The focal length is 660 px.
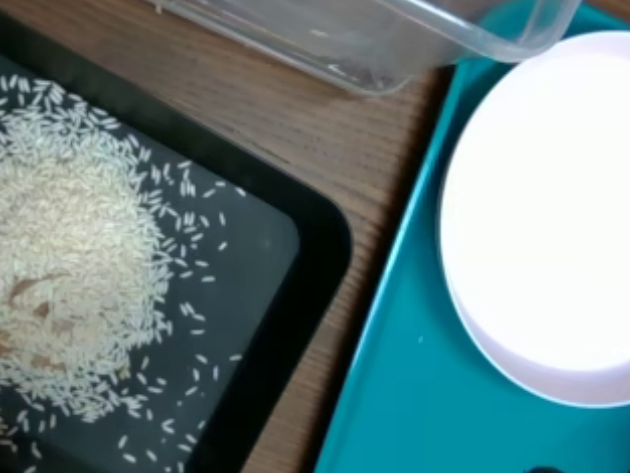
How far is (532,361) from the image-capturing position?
0.361 m

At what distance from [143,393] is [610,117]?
0.904 ft

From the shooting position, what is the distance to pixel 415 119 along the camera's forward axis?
13.37 inches

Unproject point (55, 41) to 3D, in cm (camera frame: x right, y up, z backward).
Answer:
(-10.6, 8.0, -25.6)

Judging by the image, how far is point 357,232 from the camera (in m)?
0.332

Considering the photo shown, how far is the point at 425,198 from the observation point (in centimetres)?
33.8

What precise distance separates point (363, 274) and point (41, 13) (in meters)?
0.195

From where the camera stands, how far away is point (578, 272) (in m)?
0.369

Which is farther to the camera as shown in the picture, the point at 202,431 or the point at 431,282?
the point at 431,282

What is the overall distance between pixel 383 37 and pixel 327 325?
137mm

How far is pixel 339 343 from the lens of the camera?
33.1 centimetres

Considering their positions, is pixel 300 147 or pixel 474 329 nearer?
pixel 300 147

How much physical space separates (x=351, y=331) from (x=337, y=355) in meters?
0.014

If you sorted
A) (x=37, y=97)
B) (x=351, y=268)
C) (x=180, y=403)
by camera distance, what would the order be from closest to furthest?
(x=37, y=97)
(x=180, y=403)
(x=351, y=268)

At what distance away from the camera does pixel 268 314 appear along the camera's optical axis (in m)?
0.314

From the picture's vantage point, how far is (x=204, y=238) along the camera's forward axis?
0.303 meters

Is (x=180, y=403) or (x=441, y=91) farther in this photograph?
(x=441, y=91)

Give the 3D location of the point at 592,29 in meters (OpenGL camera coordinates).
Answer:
(0.136, 0.103, -0.357)

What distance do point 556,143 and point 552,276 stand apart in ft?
0.224

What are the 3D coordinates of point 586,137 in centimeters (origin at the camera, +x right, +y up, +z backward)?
(13.7, 5.0, -36.5)

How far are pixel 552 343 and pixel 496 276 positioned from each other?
5.0cm

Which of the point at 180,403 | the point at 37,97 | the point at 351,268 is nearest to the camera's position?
the point at 37,97

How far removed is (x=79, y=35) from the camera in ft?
0.926
